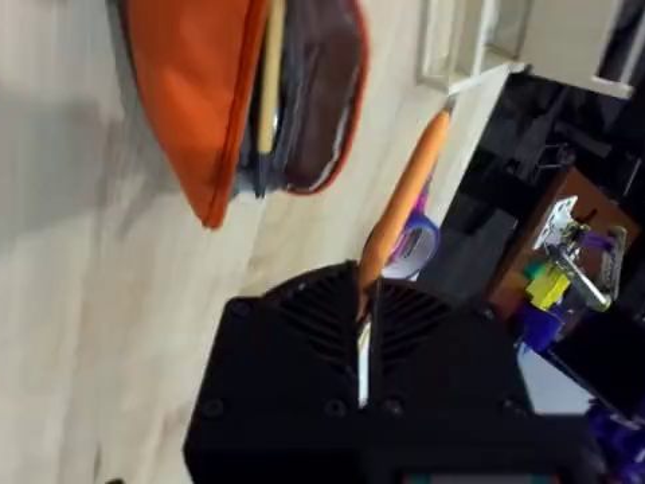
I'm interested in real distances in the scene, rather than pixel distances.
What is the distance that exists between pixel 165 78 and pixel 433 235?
0.402 m

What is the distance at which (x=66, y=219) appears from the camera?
0.318 metres

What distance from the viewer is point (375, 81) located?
433 millimetres

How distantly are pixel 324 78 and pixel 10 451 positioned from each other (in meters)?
0.362

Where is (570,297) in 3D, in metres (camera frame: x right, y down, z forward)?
(0.854, 0.193, 1.638)

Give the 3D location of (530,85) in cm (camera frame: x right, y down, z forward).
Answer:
(108.9, -82.3, 249.6)

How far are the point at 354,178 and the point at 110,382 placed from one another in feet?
0.919

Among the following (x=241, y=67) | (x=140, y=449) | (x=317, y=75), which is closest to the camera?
(x=241, y=67)

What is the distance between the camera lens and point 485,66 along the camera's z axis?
474mm

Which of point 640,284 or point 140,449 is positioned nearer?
point 140,449

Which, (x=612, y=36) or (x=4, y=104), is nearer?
(x=4, y=104)

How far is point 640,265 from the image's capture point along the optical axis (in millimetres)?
3157

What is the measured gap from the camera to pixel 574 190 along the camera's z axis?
4.349 ft

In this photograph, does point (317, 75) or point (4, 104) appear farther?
point (317, 75)

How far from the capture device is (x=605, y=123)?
2263 millimetres

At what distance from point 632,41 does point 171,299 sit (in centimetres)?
46.7

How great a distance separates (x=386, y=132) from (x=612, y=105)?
7.395 feet

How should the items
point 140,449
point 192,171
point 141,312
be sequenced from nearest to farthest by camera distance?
point 192,171
point 141,312
point 140,449

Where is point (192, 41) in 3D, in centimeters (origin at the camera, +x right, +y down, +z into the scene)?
(-6.2, -9.7, 24.0)

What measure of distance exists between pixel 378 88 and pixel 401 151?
3.66 inches

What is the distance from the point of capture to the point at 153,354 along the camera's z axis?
17.13 inches

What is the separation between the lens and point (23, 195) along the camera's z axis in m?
0.293

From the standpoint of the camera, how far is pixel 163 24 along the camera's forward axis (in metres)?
0.238
